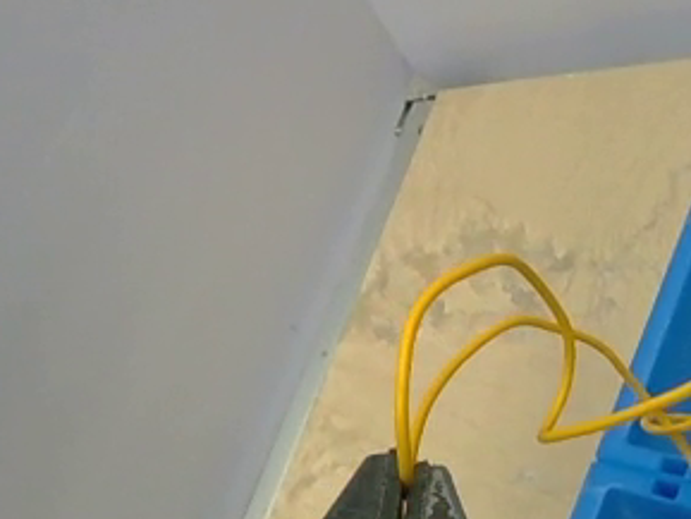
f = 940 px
Operator: Does point [75, 17] sit beyond the 60 in mark from the camera? Reply YES or NO.
Robot: NO.
Operator: Where along the depth axis is point [450, 185], counting from the camera, in inches? Roughly is fine. Answer in a sentence.
Robot: The camera sees point [450, 185] at a depth of 29 in.
Operator: Tell which is farther away: point [462, 393] or point [443, 123]. Answer in a sentence.
Robot: Of point [462, 393] and point [443, 123], the one sitting further away is point [443, 123].
Operator: is point [522, 46] further away than 10 in from cam
Reply YES or NO.
Robot: YES.
Operator: What is the depth value of point [163, 429], in inches? Roughly is fine. Answer in a sentence.
Robot: Point [163, 429] appears at a camera distance of 24 in.
